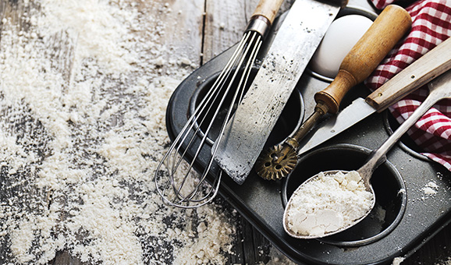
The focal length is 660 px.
**Question:** Does the flour in spoon at (328, 204) surpass 2 centimetres in width? Reply YES or NO.
**Answer:** YES.

**Question:** Set the gripper width for the spoon bowl at (324, 216): how wide is it? Say it as you would aloud.
**Answer:** Four centimetres.

**Question:** Determine whether the flour in spoon at (328, 204) or the whisk wires is larger by longest dimension.
**Answer:** The whisk wires.

**Question:** The egg at (338, 44) — depth? Say it as you would aloud.
**Answer:** Forty-four centimetres.

